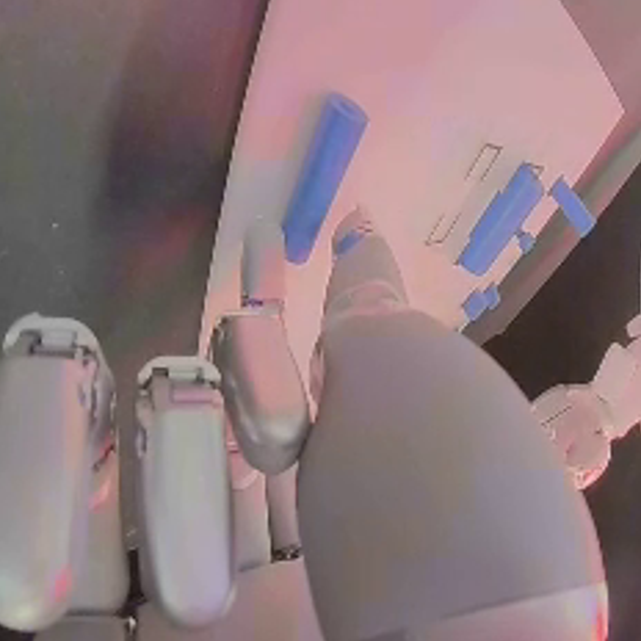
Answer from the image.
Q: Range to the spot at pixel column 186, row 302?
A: 142 mm
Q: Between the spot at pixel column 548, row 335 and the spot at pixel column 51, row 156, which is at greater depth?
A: the spot at pixel column 548, row 335
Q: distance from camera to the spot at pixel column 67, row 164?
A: 79 mm
